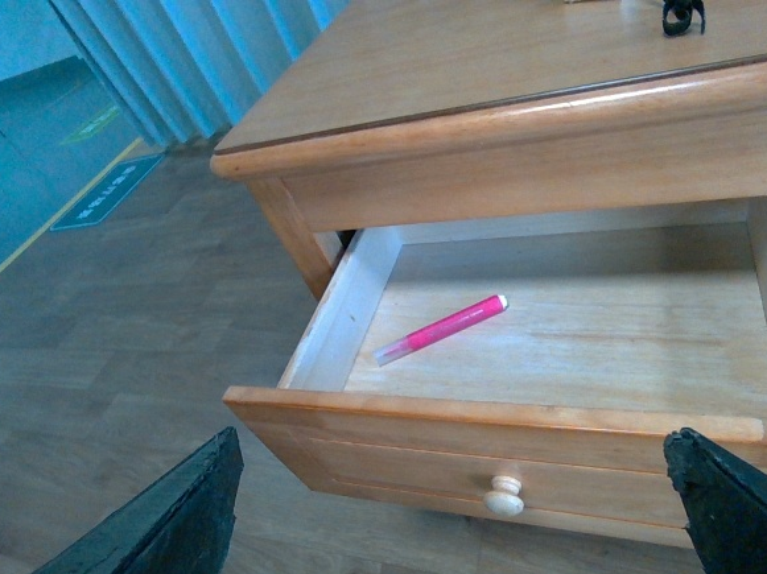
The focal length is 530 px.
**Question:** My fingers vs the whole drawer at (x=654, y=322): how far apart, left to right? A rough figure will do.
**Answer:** 0.19 metres to the right

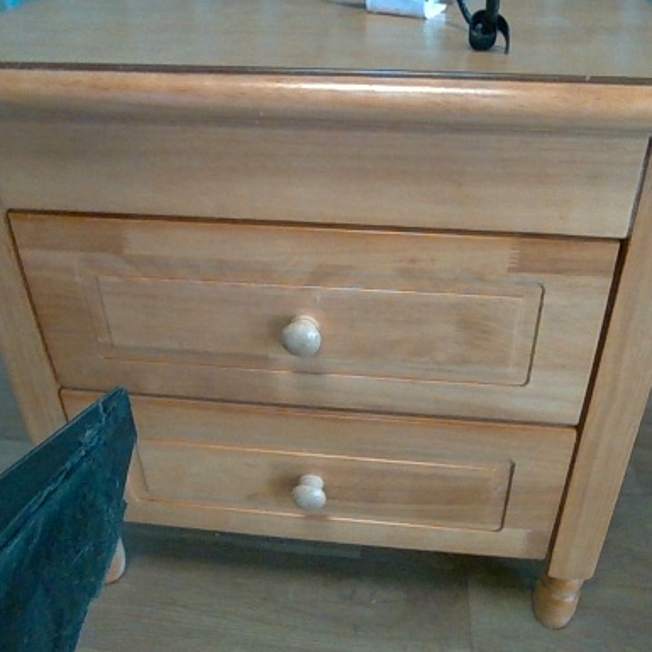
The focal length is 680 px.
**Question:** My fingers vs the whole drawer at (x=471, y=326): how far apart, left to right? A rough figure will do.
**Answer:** 0.07 metres to the right

